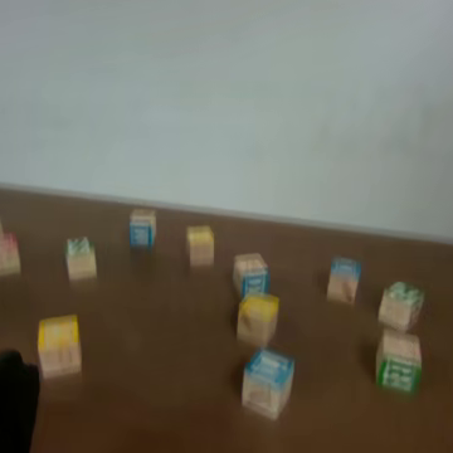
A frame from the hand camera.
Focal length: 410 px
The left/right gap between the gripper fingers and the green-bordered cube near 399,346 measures 15 centimeters to the right.
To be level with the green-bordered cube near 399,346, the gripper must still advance 20 centimeters.
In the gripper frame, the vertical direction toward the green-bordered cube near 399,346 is down.
